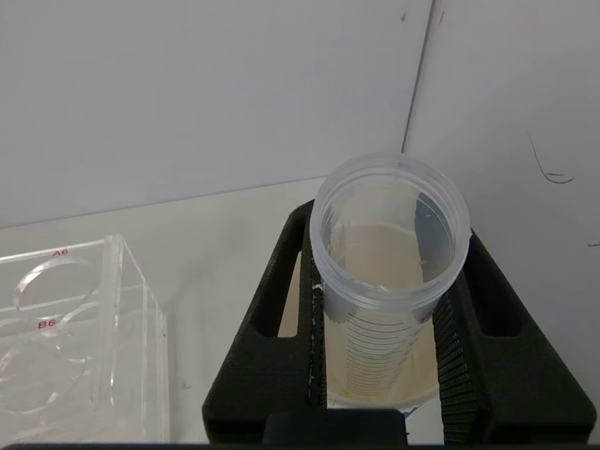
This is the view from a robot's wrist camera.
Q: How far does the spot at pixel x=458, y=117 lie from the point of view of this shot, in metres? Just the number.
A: 0.249
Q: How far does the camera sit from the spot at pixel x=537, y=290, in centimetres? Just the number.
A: 20.4
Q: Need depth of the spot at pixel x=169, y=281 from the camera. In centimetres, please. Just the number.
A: 26.6
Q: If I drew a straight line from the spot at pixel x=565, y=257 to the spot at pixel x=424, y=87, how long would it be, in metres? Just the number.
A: 0.155
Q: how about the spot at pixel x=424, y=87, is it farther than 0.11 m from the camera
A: yes
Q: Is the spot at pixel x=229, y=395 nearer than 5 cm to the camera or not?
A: no
